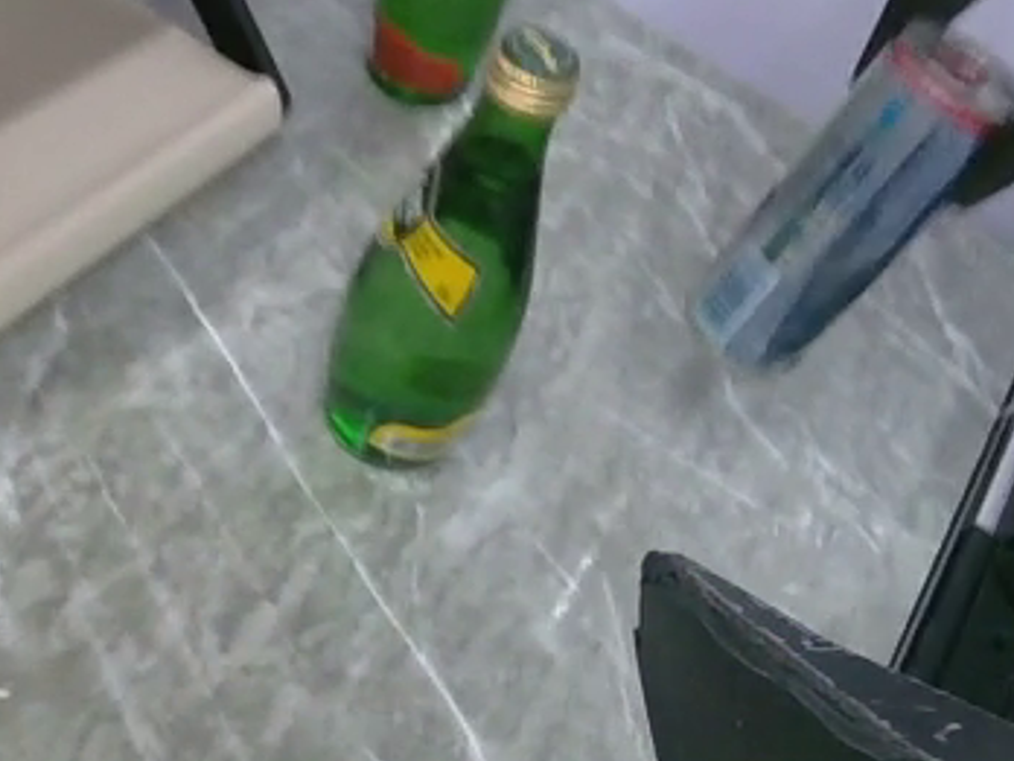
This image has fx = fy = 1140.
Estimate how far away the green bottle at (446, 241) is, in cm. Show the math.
Actual span ≈ 5.4 cm
Edges: (393, 215), (529, 283)
Span in the image = √((529 − 393)² + (283 − 215)²) = 152 px
Depth = focal length × actual span ÷ span in the image = 1140 × 5.4 ÷ 152 = 40.5 cm
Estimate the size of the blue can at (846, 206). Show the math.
Actual span ≈ 14.4 cm
Edges: (728, 353), (976, 48)
Span in the image = √((976 − 728)² + (353 − 48)²) = 393 px
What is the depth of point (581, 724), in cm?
42.6
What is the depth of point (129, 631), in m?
0.405
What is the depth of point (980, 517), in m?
0.536
